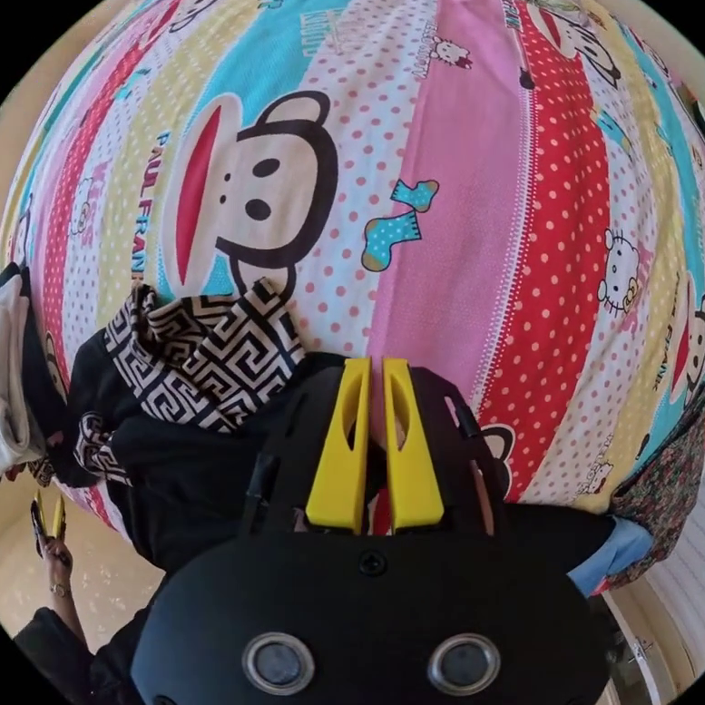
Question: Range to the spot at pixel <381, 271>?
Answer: Around 17.7 cm

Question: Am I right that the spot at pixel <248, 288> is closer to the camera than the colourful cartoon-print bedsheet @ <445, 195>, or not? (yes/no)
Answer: No

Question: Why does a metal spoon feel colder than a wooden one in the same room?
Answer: Metal conducts heat away from your hand faster than wood does.

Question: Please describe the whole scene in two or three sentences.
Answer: A wide fisheye view shows a bright striped sheet printed with cartoon monkeys, cats and socks, with clothes and fabric lying along its near edge. A black gripper with yellow fingers points toward it from the bottom of the picture. At the lower left, a person's raised hand is next to another yellow-fingered gripper.

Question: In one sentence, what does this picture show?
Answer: It shows a black gripper with yellow fingers in front of a colourful cartoon-print sheet with clothes lying on it.

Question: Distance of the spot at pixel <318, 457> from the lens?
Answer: Around 7.3 cm

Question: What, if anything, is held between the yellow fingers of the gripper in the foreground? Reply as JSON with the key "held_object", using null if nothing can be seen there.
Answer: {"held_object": null}

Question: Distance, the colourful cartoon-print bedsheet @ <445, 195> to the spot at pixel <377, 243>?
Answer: Around 6.3 cm

